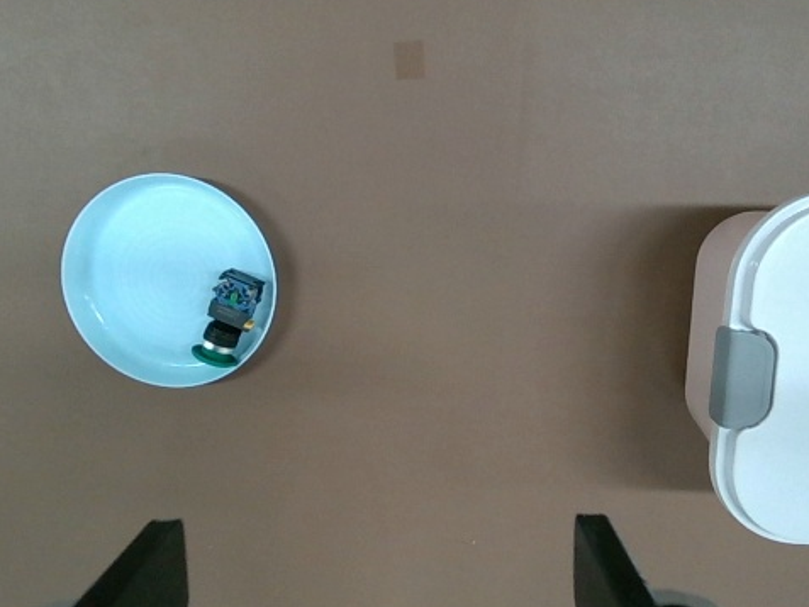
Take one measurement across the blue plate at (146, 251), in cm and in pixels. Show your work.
Actual span ≈ 18.8 cm
Edge pixels: (91, 202), (248, 359)
Span in pixels = sqrt((248 - 91)^2 + (359 - 202)^2) = 222 px
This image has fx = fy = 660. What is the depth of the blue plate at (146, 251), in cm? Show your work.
Depth = focal length * actual span / span in pixels = 660 * 18.8 / 222 = 55.9 cm
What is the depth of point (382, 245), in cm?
56.7
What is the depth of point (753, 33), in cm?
52.4
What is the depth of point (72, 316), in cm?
56.8
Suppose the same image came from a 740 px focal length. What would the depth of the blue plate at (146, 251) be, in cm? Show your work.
Depth = focal length * actual span / span in pixels = 740 * 18.8 / 222 = 62.7 cm
